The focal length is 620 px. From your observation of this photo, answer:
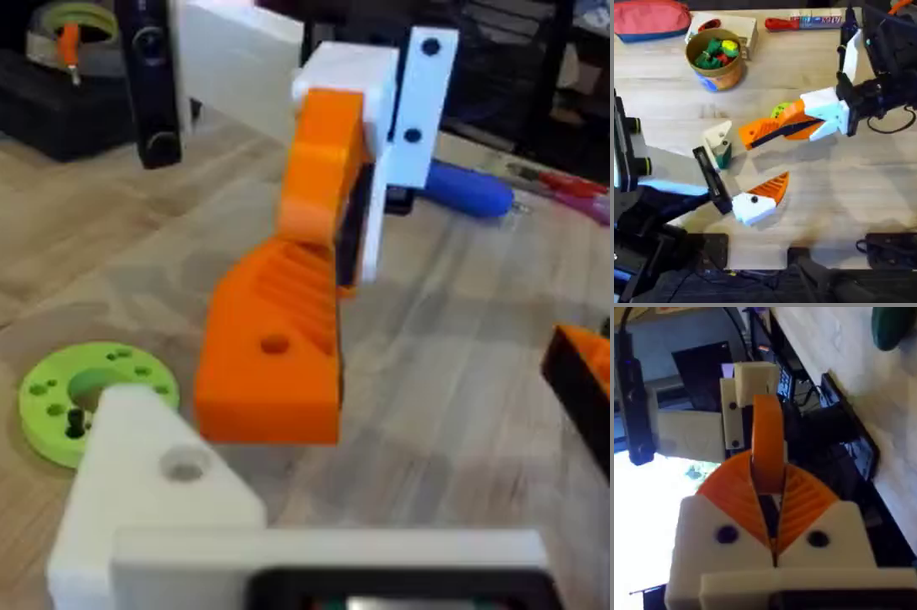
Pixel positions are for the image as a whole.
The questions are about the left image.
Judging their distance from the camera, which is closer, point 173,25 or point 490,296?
point 173,25

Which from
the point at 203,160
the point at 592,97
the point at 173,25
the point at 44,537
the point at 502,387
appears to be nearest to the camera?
the point at 44,537

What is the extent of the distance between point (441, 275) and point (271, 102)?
31.9 cm

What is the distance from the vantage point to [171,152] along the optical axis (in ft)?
1.287

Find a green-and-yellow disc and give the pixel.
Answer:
(92, 393)

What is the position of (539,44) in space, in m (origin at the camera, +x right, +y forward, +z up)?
(0.626, 1.708, 0.697)

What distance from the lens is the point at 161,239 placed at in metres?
0.529

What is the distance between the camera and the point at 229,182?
2.141ft

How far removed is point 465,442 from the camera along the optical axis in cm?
41.0

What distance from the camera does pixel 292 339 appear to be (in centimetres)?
15.0

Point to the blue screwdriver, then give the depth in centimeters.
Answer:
(470, 186), 69.5 centimeters

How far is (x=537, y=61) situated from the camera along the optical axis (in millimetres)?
1730

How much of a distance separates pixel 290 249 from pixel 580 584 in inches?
10.76

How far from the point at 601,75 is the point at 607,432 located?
1.982m

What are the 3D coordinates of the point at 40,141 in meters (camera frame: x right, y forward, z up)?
(-0.264, 0.600, 0.163)

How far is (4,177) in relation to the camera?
1.825 feet

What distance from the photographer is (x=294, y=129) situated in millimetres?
311

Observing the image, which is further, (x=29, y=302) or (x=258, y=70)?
(x=29, y=302)

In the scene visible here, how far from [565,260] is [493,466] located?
1.153 ft

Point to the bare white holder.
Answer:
(150, 491)
